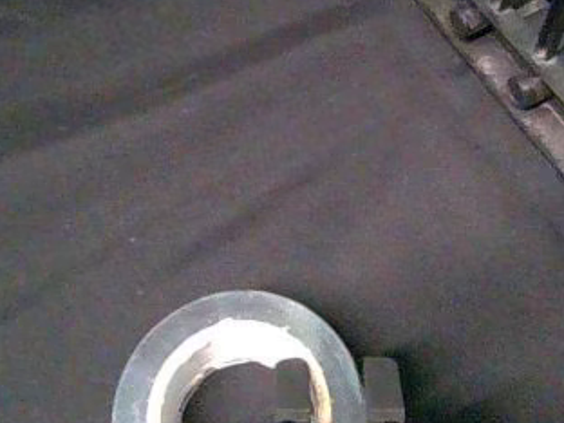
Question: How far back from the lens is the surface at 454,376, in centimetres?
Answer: Approximately 19 centimeters

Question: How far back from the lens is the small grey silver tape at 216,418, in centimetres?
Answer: Approximately 19 centimeters

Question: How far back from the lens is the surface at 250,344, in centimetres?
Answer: Approximately 19 centimeters

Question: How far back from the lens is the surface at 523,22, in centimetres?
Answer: Approximately 21 centimeters

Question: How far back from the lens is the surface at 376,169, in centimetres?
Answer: Approximately 22 centimeters

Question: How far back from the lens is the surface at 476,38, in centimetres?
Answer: Approximately 23 centimeters

